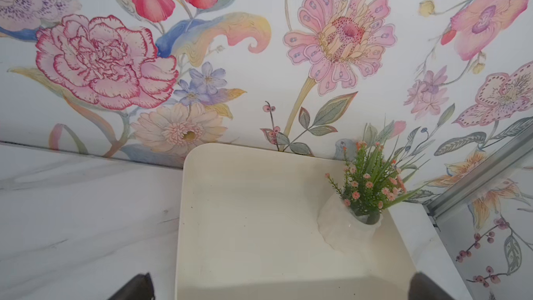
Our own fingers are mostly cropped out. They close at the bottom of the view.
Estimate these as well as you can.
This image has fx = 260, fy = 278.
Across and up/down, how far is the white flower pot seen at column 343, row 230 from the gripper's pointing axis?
right 0.102 m; down 0.230 m
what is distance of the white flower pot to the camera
approx. 0.433 m
